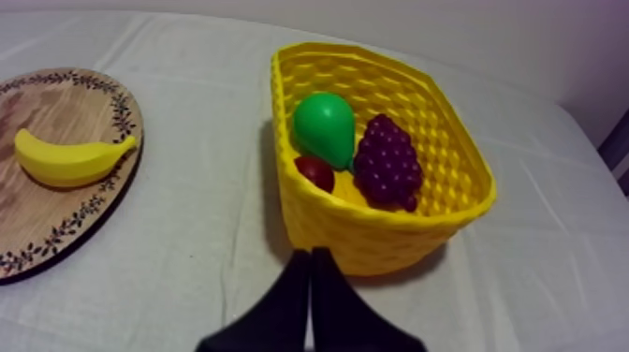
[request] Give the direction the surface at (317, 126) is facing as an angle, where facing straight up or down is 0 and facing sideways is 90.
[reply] Approximately 56°
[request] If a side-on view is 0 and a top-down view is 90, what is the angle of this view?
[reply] Approximately 46°
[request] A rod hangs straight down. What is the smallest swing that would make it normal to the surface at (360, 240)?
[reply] Approximately 86°
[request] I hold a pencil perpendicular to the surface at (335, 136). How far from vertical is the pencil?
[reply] Approximately 61°
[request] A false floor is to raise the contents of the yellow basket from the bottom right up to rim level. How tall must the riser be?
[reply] Approximately 102 millimetres
